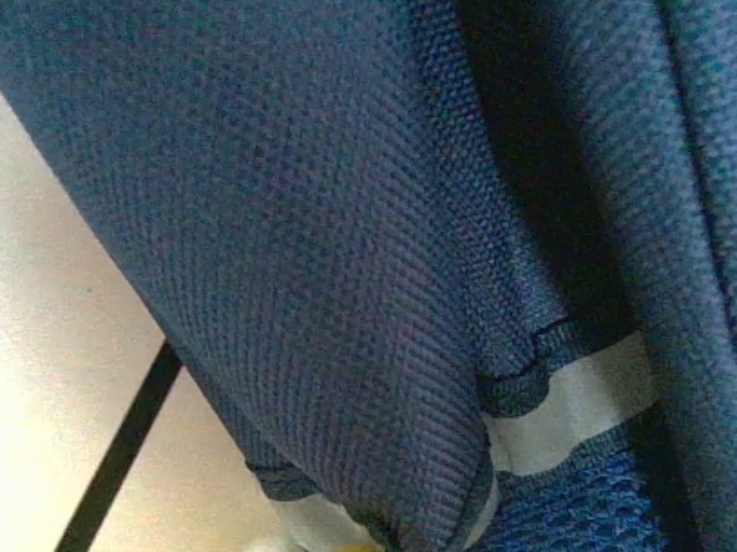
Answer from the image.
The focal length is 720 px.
**Give me the range from the camera to point 598,286.**
7.4 cm

**Is point 261,241 out past 3 cm from the camera? (Y/N)**
Y

**point 468,167 further than 10 cm from cam
(Y/N)**
N

**Need depth of point 6,143 from the camera.**
7.9 cm

**What's the camera's distance to point 373,187?**
6.0 cm

**From the camera, how far is point 462,24?**
6.7 cm

**Depth reading at point 524,265?**
7.3 cm

